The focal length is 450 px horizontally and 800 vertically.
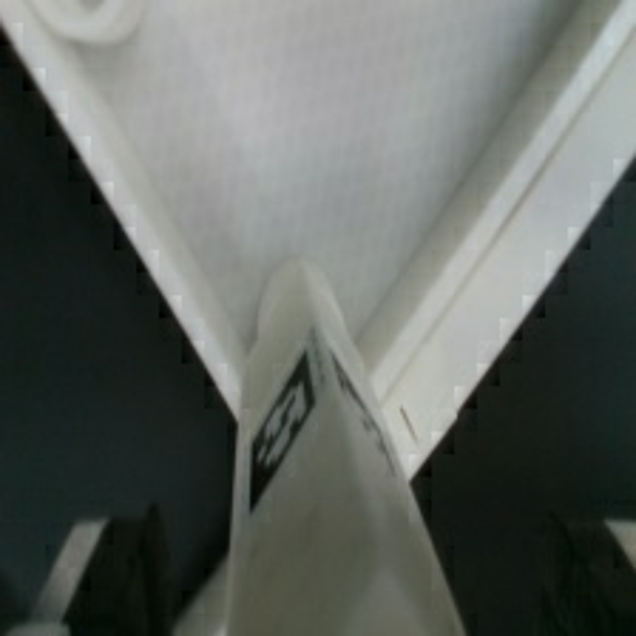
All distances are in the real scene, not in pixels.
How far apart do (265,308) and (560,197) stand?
0.109 m

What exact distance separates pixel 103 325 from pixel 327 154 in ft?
0.311

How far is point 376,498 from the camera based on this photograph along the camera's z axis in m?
0.068

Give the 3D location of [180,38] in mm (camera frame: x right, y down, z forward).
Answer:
(-50, -55, 160)

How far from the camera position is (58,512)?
185 mm

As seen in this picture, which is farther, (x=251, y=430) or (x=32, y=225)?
(x=32, y=225)

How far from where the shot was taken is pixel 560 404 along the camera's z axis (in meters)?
0.205

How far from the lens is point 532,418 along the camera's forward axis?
0.671ft

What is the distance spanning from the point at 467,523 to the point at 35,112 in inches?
7.90

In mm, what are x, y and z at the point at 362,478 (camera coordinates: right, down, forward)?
(6, 15, 71)

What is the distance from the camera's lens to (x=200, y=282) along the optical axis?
0.543ft

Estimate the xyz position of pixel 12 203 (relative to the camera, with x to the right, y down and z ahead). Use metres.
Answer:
(-0.113, -0.023, 0.164)

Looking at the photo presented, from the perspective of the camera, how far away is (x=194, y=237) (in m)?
0.171

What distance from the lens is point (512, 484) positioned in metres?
0.209

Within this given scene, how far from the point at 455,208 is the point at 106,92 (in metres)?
0.131

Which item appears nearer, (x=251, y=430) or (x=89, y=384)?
(x=251, y=430)

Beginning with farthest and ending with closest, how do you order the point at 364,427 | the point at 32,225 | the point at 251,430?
1. the point at 32,225
2. the point at 251,430
3. the point at 364,427

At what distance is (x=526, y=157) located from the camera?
15.8 cm

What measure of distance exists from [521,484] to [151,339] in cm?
16.7

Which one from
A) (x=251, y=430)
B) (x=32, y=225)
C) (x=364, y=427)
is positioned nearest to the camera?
(x=364, y=427)

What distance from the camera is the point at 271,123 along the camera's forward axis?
168 mm

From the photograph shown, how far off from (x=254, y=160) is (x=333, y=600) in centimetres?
12.4

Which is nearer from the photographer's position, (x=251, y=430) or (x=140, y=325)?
(x=251, y=430)
